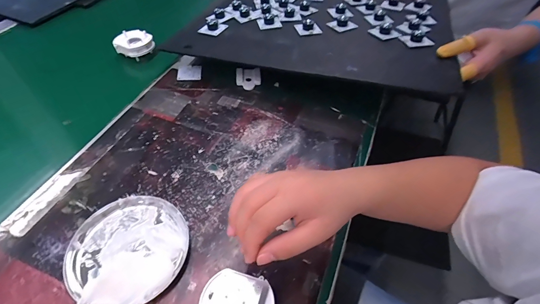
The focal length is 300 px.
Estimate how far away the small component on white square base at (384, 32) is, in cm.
54.4
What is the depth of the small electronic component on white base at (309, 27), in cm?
55.3
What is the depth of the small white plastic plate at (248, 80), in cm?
54.9
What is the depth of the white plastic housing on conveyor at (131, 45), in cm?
58.2
